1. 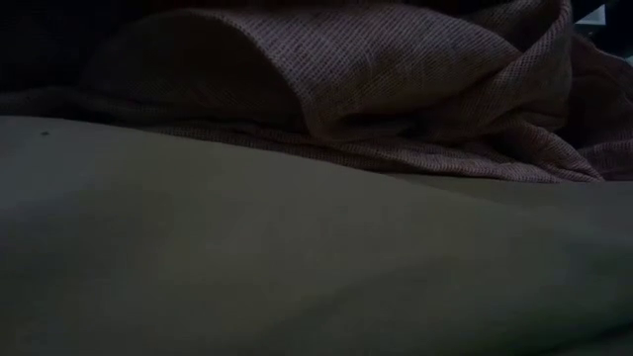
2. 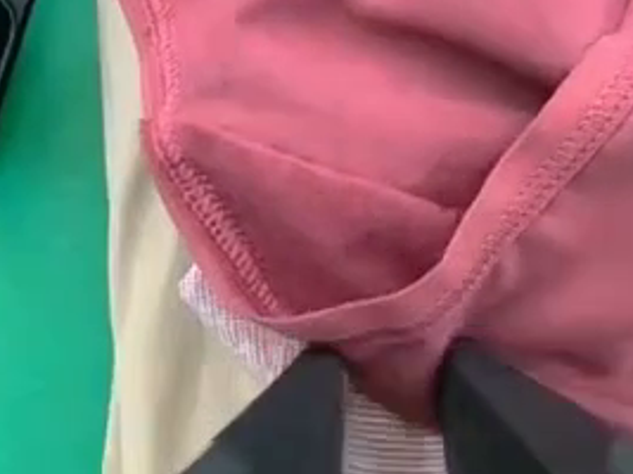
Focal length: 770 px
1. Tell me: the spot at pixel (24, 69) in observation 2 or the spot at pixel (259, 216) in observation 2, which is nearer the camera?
spot at pixel (259, 216) in observation 2
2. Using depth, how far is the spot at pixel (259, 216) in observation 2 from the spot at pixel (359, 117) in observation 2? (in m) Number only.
0.02
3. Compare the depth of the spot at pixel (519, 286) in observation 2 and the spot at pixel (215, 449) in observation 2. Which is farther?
spot at pixel (519, 286) in observation 2
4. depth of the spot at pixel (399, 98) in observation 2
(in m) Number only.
0.11
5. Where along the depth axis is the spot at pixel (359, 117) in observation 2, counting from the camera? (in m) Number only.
0.11
